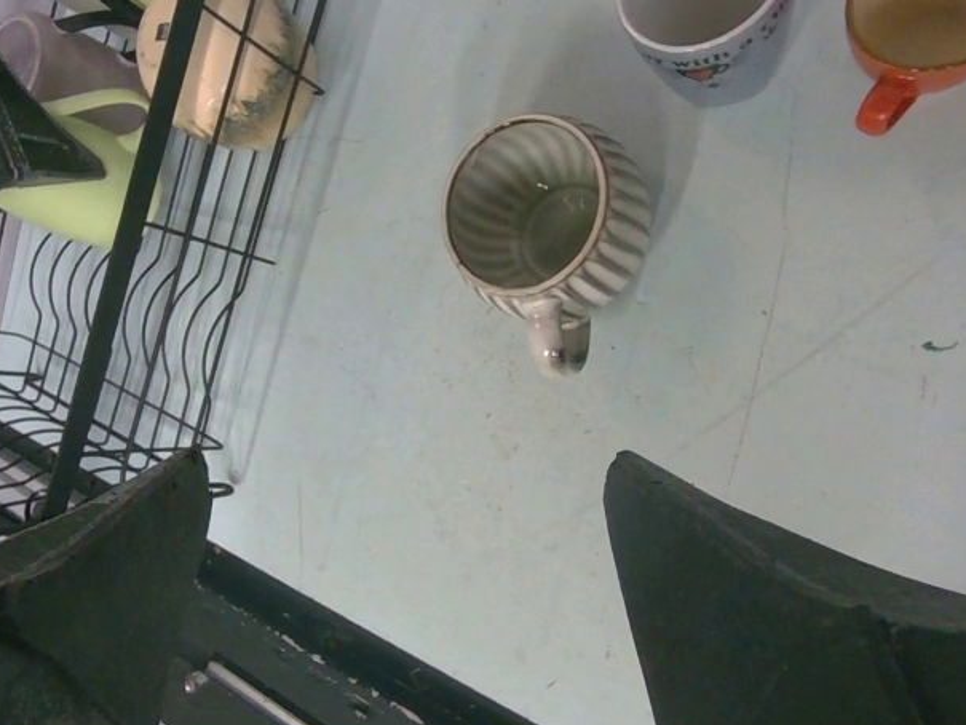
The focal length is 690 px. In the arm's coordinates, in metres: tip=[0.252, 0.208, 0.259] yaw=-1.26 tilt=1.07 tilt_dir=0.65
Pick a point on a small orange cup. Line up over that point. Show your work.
Small orange cup: at (926, 43)
Going straight down, the gripper lands at: (659, 448)
Gap right in the image ≈ 0.118 m
Gap up in the image ≈ 0.159 m
Image right, in the arm's axes = (cos(yaw), sin(yaw)) = (cos(-1.26), sin(-1.26)) = (0.306, -0.952)
Image up, in the arm's axes = (-sin(yaw), cos(yaw)) = (0.952, 0.306)
Move = gap right × image right + gap up × image up = 0.118 × (0.306, -0.952) + 0.159 × (0.952, 0.306) = (0.187, -0.064) m
Target = tip + move = (0.252, 0.208) + (0.187, -0.064) = (0.439, 0.144) m
Length of the move = √(0.187² + (-0.064)²) = 0.198 m
Lined up to begin with (within 0.02 m)? 0.198 ≥ 0.02, so no
